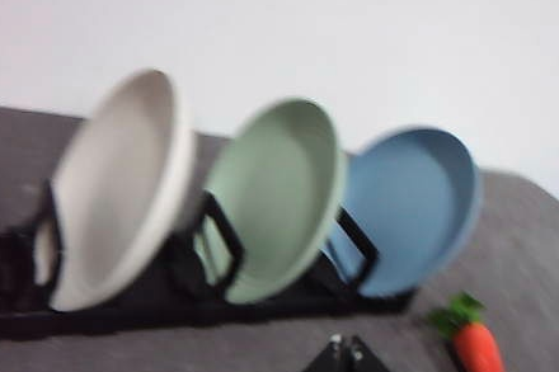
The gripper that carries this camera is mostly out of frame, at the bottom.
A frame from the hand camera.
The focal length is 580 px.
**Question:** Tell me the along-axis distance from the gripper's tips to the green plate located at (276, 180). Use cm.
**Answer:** 43.0 centimeters

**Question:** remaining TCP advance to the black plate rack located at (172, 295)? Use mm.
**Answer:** 354 millimeters

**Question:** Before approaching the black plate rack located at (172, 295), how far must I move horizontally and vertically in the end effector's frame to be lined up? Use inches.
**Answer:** 6.2 inches to the left / 6.2 inches down

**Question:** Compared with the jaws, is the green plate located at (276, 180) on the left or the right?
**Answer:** left

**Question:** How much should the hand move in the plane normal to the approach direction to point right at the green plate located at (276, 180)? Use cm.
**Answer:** 6.8 centimeters to the left / 7.1 centimeters down

